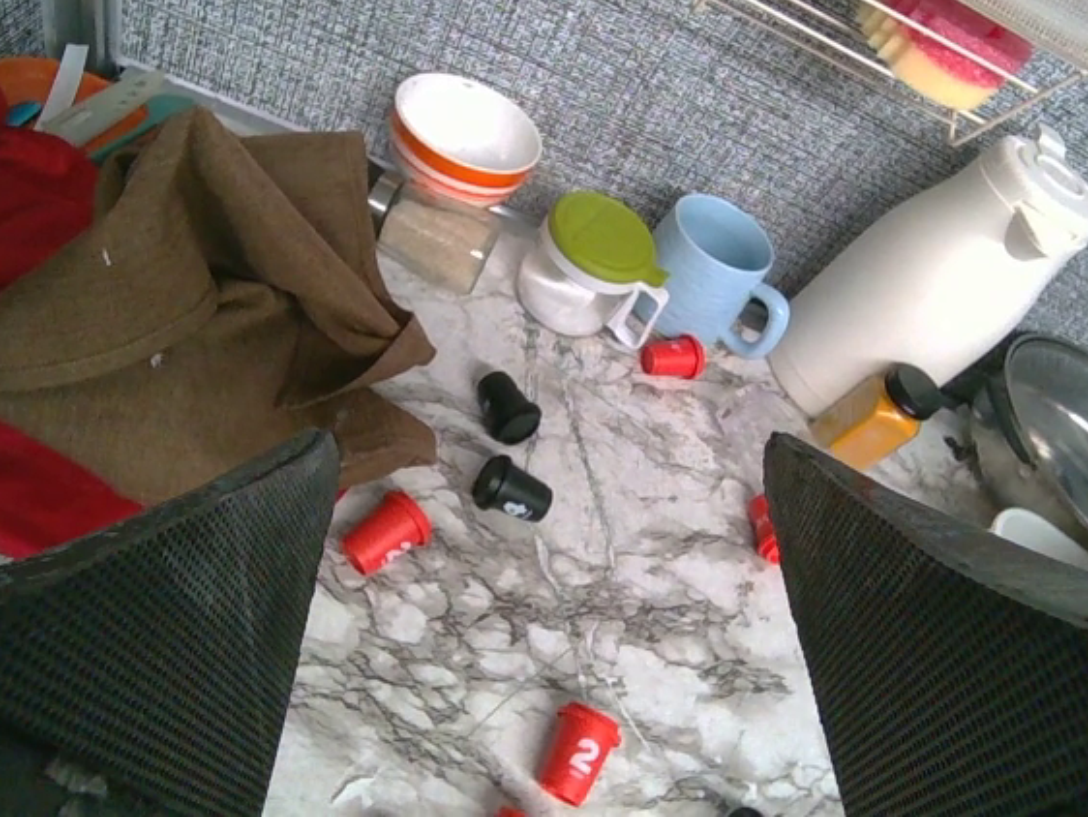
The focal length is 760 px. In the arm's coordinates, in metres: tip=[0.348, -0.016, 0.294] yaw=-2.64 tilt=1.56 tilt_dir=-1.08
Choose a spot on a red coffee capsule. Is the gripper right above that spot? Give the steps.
Red coffee capsule: pixel (393, 527)
Spot straight below the gripper: (293, 749)
Error right in the picture ≈ 0.027 m
Error up in the picture ≈ 0.106 m
Picture right, in the arm's axes = (cos(yaw), sin(yaw)) = (cos(-2.64), sin(-2.64)) = (-0.877, -0.481)
Picture up, in the arm's axes = (-sin(yaw), cos(yaw)) = (0.481, -0.877)
Move = error right × picture right + error up × picture up = 0.027 × (-0.877, -0.481) + 0.106 × (0.481, -0.877) = (0.027, -0.106) m
Target = tip + move = (0.348, -0.016) + (0.027, -0.106) = (0.375, -0.122) m
Distance to move = √(0.027² + (-0.106)²) = 0.109 m
Lined up (within 0.02 m)? 0.109 ≥ 0.02, so no
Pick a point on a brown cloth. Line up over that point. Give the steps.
Brown cloth: pixel (217, 318)
Spot straight below the gripper: (293, 749)
Error right in the picture ≈ -0.087 m
Error up in the picture ≈ 0.181 m
Picture right, in the arm's axes = (cos(yaw), sin(yaw)) = (cos(-2.64), sin(-2.64)) = (-0.877, -0.481)
Picture up, in the arm's axes = (-sin(yaw), cos(yaw)) = (0.481, -0.877)
Move = error right × picture right + error up × picture up = -0.087 × (-0.877, -0.481) + 0.181 × (0.481, -0.877) = (0.163, -0.117) m
Target = tip + move = (0.348, -0.016) + (0.163, -0.117) = (0.511, -0.133) m
Distance to move = √(0.163² + (-0.117)²) = 0.201 m
Lined up before moving (within 0.02 m)? 0.201 ≥ 0.02, so no
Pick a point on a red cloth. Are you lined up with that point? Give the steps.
Red cloth: pixel (16, 188)
Spot straight below the gripper: (293, 749)
Error right in the picture ≈ -0.221 m
Error up in the picture ≈ 0.273 m
Picture right, in the arm's axes = (cos(yaw), sin(yaw)) = (cos(-2.64), sin(-2.64)) = (-0.877, -0.481)
Picture up, in the arm's axes = (-sin(yaw), cos(yaw)) = (0.481, -0.877)
Move = error right × picture right + error up × picture up = -0.221 × (-0.877, -0.481) + 0.273 × (0.481, -0.877) = (0.325, -0.133) m
Target = tip + move = (0.348, -0.016) + (0.325, -0.133) = (0.673, -0.149) m
Distance to move = √(0.325² + (-0.133)²) = 0.351 m
Lined up (within 0.02 m)? 0.351 ≥ 0.02, so no
